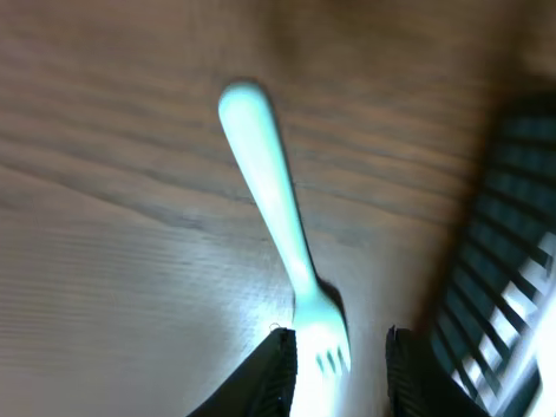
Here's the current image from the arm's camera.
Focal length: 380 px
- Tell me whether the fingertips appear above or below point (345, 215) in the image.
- In the image, the fingertips are below point (345, 215).
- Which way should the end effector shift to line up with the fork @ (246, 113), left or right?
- My answer: left.
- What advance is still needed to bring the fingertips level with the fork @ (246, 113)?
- 0.105 m along the approach axis.
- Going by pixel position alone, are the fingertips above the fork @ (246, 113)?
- No.
